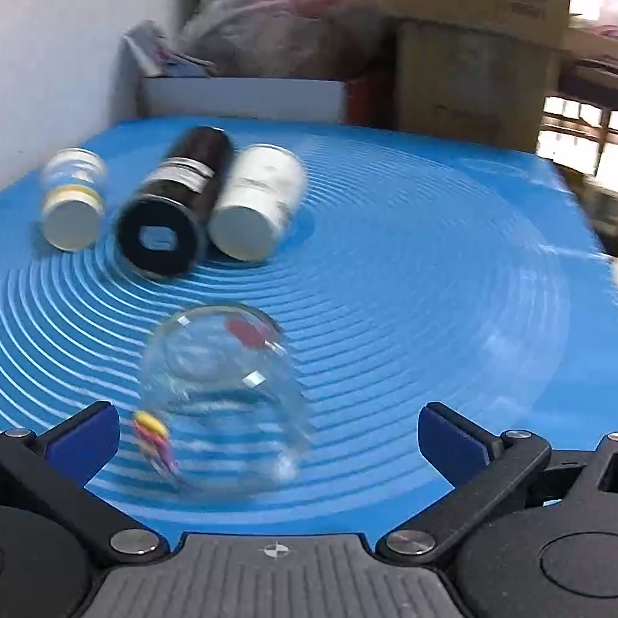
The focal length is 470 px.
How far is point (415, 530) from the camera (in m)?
0.061
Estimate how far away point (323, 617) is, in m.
0.044
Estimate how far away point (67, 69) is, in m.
0.588
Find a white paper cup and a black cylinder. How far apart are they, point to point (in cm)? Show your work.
White paper cup: pixel (265, 185), depth ≈ 34.2 cm
Black cylinder: pixel (161, 233), depth ≈ 31.7 cm
Offset in the image plane ≈ 8.2 cm
Depth offset = 34.2 - 31.7 = 2.5 cm
Straight-line distance = √(offset in the image plane² + depth offset²) = √(8.2² + 2.5²) = 8.6 cm
